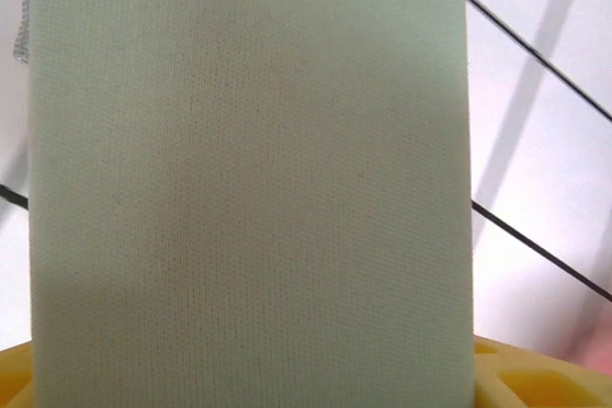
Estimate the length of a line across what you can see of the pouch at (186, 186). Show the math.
Real size ≈ 6.7 cm
Opposite edges: (30, 186), (469, 186)
Size in pixels = 469 - 30 = 439 px
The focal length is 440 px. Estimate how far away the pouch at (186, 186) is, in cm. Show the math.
Depth = focal length × real size / size in pixels = 440 × 6.7 / 439 = 6.7 cm
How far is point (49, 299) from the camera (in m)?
0.062
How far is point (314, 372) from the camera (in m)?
0.065
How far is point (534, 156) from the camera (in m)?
0.243
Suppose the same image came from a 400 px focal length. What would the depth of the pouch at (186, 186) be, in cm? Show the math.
Depth = focal length × real size / size in pixels = 400 × 6.7 / 439 = 6.1 cm
